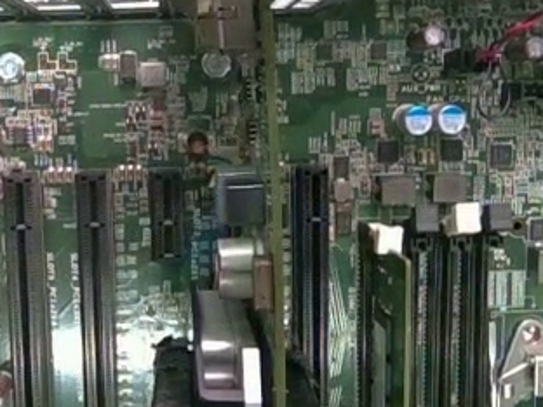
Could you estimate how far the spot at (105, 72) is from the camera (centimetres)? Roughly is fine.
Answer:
19 cm.
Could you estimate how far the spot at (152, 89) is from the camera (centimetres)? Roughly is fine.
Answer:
19 cm.
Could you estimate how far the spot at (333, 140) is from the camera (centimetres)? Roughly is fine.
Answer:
20 cm.
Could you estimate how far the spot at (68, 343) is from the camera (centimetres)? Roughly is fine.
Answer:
20 cm.
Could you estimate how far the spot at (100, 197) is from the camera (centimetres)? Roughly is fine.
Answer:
19 cm.
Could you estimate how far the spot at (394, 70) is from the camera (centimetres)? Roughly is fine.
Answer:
20 cm.
